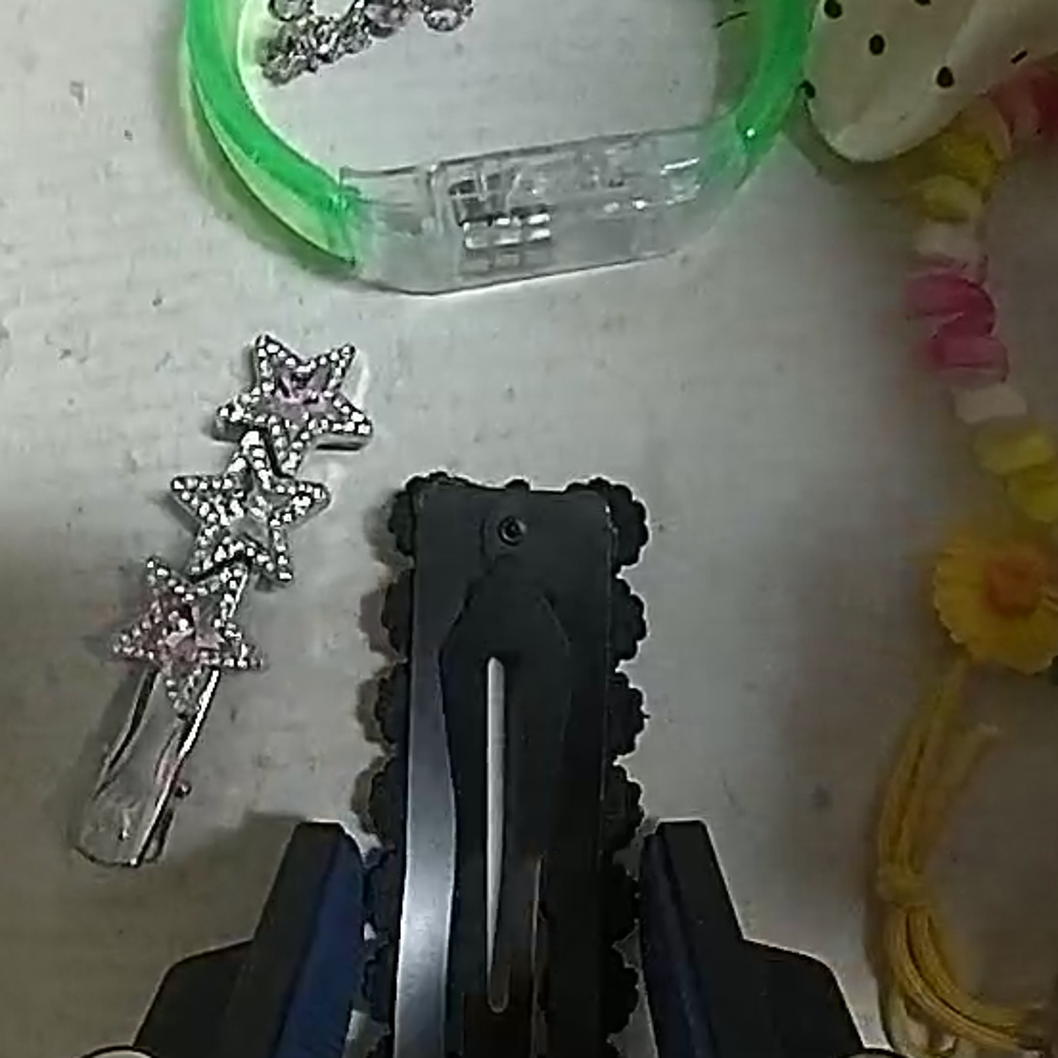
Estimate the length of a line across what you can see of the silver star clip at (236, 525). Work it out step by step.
True span ~ 1.6 cm
Endpoints: (191, 571), (290, 472)
Apparent span = sqrt((290 - 191)**2 + (571 - 472)**2) = 140 px
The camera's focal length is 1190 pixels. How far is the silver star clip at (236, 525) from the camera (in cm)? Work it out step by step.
Distance = focal length * true span / apparent span = 1190 * 1.6 / 140 = 13.6 cm
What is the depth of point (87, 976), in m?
0.125
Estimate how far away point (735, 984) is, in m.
0.092
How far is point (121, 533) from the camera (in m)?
0.133
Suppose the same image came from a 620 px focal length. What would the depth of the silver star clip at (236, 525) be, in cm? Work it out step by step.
Distance = focal length * true span / apparent span = 620 * 1.6 / 140 = 7.1 cm
